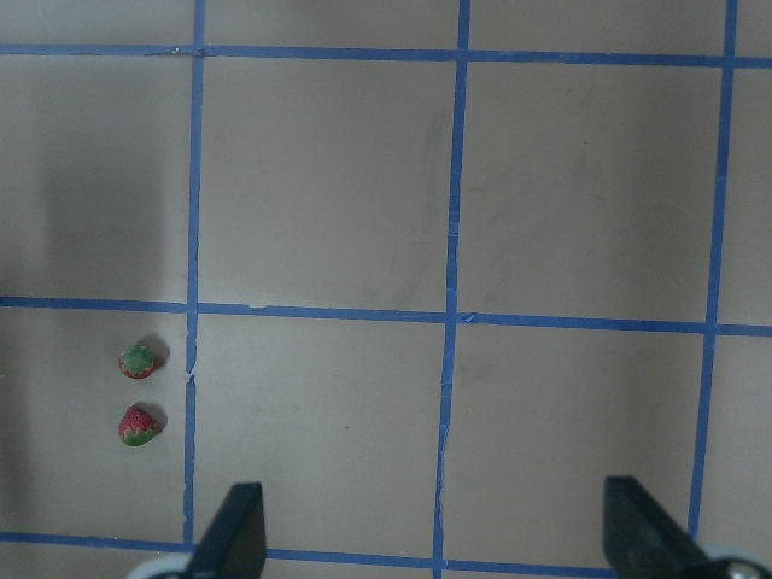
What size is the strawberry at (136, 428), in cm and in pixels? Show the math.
Actual size ≈ 3.1 cm
Opposite edges: (124, 416), (148, 440)
Size in the image = √((148 − 124)² + (440 − 416)²) = 34 px
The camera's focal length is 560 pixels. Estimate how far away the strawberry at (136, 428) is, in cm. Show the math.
Depth = focal length × actual size / size in the image = 560 × 3.1 / 34 = 51.1 cm
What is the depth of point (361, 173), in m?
0.52
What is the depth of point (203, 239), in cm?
52.7
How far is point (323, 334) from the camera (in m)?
0.53
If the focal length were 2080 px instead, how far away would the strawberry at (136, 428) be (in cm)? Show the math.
Depth = focal length × actual size / size in the image = 2080 × 3.1 / 34 = 189.6 cm
